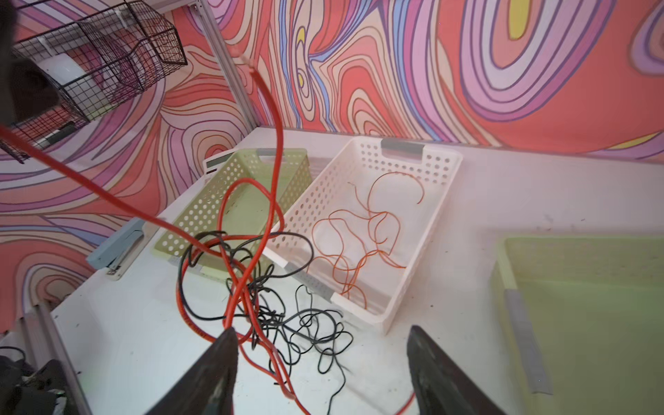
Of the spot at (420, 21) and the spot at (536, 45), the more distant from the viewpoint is the spot at (420, 21).
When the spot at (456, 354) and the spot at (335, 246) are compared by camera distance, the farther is the spot at (335, 246).
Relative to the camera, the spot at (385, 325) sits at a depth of 10.4 inches.
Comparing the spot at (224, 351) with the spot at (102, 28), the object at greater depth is the spot at (102, 28).
